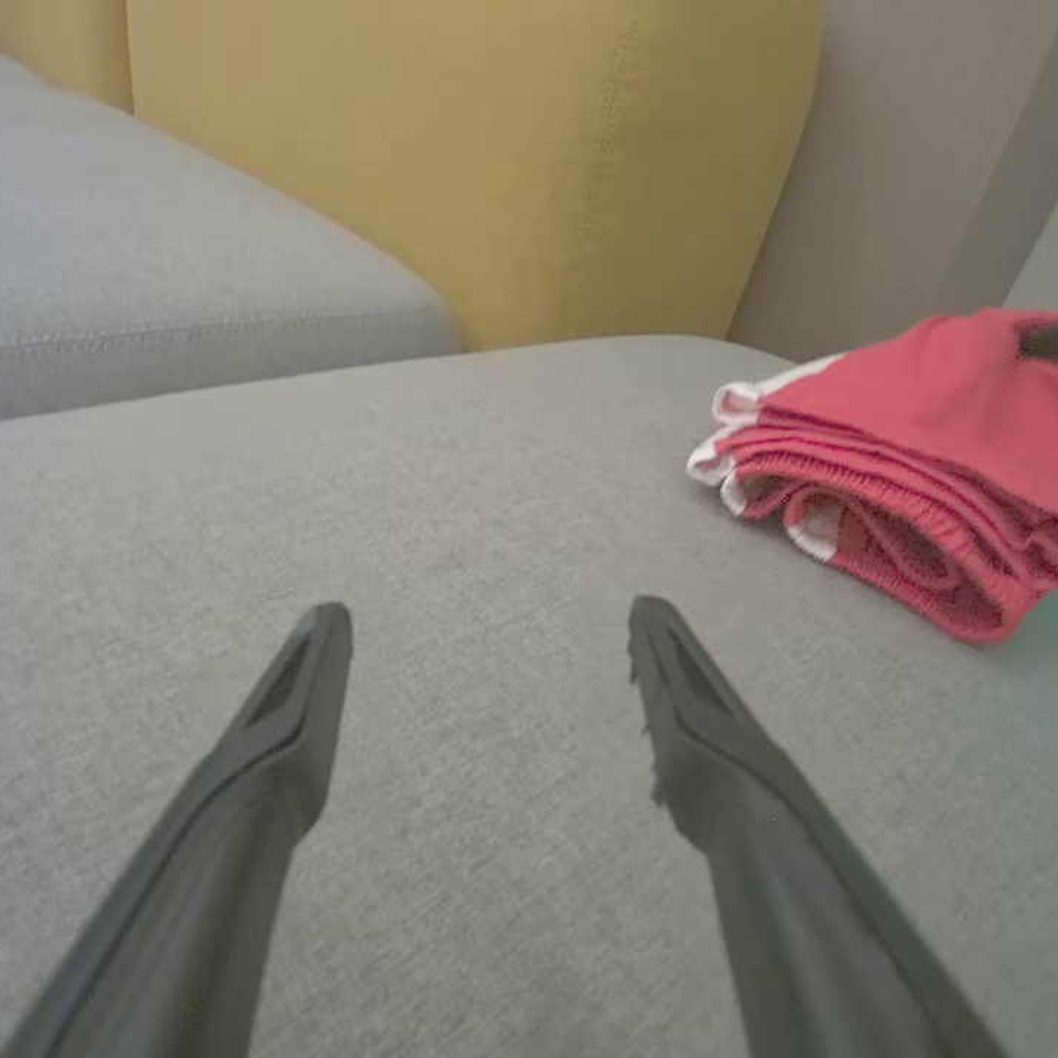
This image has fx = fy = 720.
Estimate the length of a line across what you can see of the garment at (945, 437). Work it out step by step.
True size ≈ 13.4 cm
Edges: (867, 580), (1015, 311)
Size in pixels = sqrt((1015 - 867)^2 + (580 - 311)^2) = 307 px
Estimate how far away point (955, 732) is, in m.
0.242
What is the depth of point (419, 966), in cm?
14.5
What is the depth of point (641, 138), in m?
0.592
